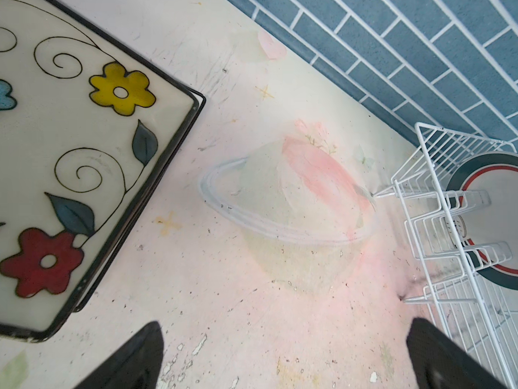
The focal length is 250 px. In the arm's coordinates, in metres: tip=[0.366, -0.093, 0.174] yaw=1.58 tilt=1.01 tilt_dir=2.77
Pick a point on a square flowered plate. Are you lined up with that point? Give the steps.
Square flowered plate: at (33, 134)
Going straight down, the gripper lands at: (184, 321)
Gap right in the image ≈ -0.132 m
Gap up in the image ≈ 0.118 m
Image right, in the arm's axes = (cos(yaw), sin(yaw)) = (cos(1.58), sin(1.58)) = (-0.009, 1.000)
Image up, in the arm's axes = (-sin(yaw), cos(yaw)) = (-1.000, -0.009)
Move = gap right × image right + gap up × image up = -0.132 × (-0.009, 1.000) + 0.118 × (-1.000, -0.009) = (-0.117, -0.133) m
Goal = tip + move = (0.366, -0.093) + (-0.117, -0.133) = (0.249, -0.226) m
Distance to move = √((-0.117)² + (-0.133)²) = 0.177 m
Lined up (within 0.02 m)? 0.177 ≥ 0.02, so no
